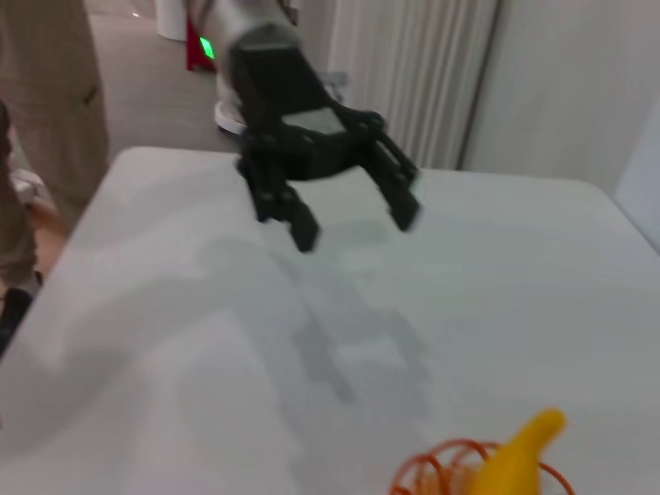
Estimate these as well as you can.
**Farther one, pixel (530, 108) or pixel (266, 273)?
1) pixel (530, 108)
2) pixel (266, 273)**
1

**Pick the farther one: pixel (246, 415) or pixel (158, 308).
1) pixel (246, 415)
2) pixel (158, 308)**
2

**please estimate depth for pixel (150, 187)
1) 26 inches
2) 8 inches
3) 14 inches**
1

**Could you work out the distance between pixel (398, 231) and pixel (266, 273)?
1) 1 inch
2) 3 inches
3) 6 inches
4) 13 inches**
3

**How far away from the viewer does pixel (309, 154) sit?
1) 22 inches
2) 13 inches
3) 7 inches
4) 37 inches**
2

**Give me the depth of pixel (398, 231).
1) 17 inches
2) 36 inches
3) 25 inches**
3

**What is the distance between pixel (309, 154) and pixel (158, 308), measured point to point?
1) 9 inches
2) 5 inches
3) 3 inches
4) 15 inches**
1

